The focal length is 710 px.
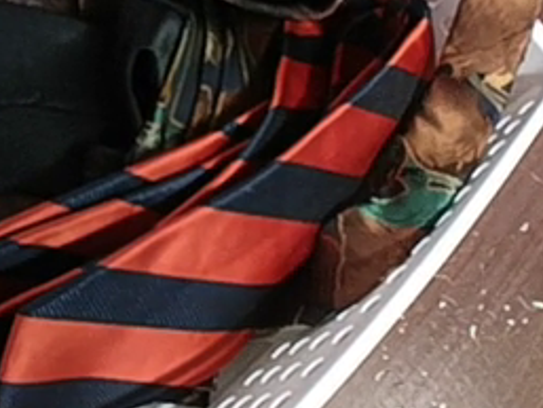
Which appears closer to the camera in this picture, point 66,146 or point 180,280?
point 180,280

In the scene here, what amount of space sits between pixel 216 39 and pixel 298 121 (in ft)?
0.15

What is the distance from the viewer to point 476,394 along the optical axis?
0.32 metres

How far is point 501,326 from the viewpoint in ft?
1.10

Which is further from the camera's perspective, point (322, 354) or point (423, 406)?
point (423, 406)

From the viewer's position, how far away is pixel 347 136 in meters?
0.24

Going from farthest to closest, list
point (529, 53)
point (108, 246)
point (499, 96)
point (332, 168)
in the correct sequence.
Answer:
point (529, 53) → point (499, 96) → point (332, 168) → point (108, 246)

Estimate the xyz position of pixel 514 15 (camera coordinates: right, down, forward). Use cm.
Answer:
(9.7, -7.0, 26.1)

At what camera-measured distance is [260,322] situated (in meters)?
0.24

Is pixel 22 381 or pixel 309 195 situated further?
pixel 309 195

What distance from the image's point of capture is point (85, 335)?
20.4 cm

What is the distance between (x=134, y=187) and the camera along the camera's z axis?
0.730 feet

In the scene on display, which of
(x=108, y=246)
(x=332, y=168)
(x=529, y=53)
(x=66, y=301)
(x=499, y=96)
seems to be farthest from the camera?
(x=529, y=53)

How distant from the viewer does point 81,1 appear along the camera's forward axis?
274 mm

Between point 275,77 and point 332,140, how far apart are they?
42 mm

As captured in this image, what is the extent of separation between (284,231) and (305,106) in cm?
5.1

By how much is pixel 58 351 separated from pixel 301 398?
2.85 inches

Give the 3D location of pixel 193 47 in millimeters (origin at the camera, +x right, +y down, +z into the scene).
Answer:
(-28, -56, 251)

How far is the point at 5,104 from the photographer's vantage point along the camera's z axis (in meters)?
0.24

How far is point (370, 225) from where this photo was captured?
0.800ft

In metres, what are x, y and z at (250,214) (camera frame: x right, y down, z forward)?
(-0.007, 0.003, 0.220)

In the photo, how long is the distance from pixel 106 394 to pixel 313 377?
2.72 inches

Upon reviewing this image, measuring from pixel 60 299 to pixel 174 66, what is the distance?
9.5 centimetres
